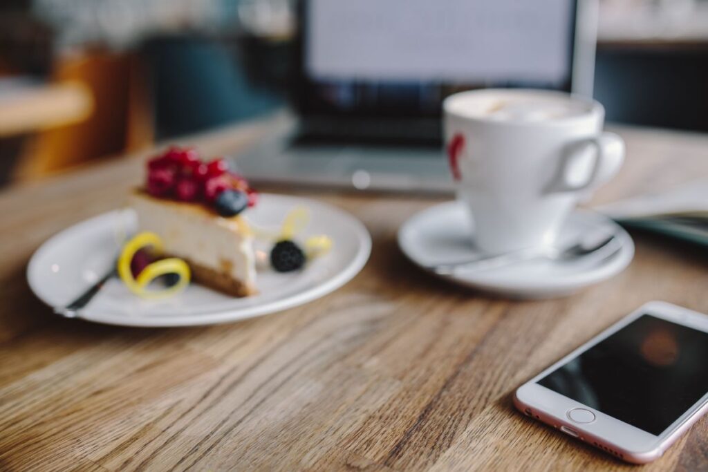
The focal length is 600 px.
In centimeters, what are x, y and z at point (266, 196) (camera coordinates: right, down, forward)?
(-10, -5, 70)

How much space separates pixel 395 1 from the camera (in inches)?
39.1

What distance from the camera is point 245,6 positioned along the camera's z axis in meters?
4.00

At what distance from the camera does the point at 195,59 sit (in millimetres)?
2416

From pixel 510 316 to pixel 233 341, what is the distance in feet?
0.73

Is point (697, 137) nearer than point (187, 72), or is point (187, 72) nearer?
point (697, 137)

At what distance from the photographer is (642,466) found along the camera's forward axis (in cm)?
32

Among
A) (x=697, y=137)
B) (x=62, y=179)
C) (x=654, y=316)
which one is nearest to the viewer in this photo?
(x=654, y=316)

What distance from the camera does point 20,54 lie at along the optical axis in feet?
8.80

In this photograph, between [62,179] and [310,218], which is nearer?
[310,218]

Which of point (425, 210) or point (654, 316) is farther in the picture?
point (425, 210)

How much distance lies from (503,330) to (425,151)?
0.55m

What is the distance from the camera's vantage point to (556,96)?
0.61m

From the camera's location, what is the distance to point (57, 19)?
3.77 meters

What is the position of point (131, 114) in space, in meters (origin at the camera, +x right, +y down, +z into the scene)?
(-0.58, -0.32, 1.57)

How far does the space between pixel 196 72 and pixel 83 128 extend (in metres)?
0.97

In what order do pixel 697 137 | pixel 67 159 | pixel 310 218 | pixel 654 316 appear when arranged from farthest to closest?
1. pixel 67 159
2. pixel 697 137
3. pixel 310 218
4. pixel 654 316

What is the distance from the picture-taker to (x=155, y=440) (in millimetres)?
355

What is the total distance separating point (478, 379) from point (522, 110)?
0.29m

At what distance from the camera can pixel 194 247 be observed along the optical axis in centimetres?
57

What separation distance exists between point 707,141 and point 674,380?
0.86 m

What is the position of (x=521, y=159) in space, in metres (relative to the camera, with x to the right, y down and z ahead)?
(0.15, -0.07, 0.53)

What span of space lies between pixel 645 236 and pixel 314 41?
644mm
